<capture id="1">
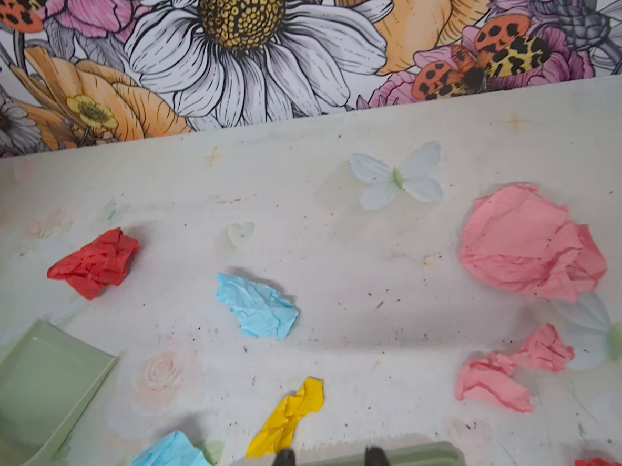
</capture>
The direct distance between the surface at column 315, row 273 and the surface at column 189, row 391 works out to 15.8 centimetres.
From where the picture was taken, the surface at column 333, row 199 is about 40.4 centimetres away.
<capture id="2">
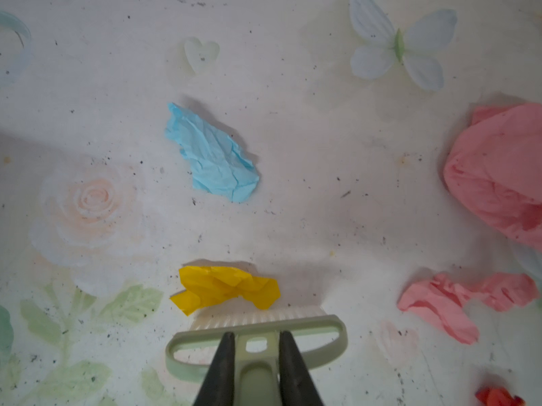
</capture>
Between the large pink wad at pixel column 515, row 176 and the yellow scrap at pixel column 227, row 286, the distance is 23.8 centimetres.
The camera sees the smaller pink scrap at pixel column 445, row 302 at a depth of 18.2 centimetres.
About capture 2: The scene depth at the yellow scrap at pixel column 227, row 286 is 18.0 centimetres.
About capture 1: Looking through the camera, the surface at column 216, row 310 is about 36.7 centimetres away.
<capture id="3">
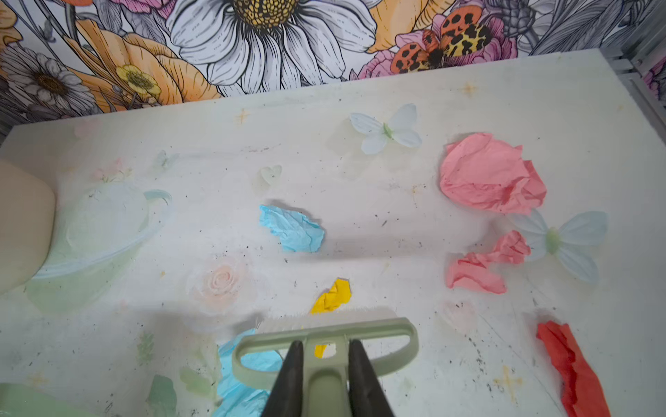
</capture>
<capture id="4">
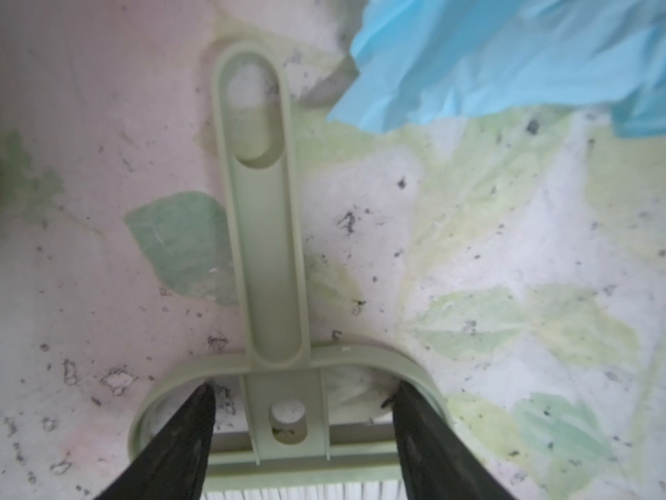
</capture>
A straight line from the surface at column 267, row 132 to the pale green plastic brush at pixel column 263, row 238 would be 2.6 centimetres long.
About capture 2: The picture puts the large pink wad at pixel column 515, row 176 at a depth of 18.8 centimetres.
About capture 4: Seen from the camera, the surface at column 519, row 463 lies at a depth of 11.5 centimetres.
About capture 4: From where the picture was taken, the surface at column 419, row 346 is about 9.5 centimetres away.
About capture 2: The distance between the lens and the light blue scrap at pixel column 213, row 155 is 18.6 centimetres.
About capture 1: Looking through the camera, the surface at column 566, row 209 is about 28.1 centimetres away.
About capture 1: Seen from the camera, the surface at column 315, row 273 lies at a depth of 35.9 centimetres.
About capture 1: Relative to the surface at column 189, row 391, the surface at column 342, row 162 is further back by 10.2 centimetres.
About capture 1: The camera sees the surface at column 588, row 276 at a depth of 26.7 centimetres.
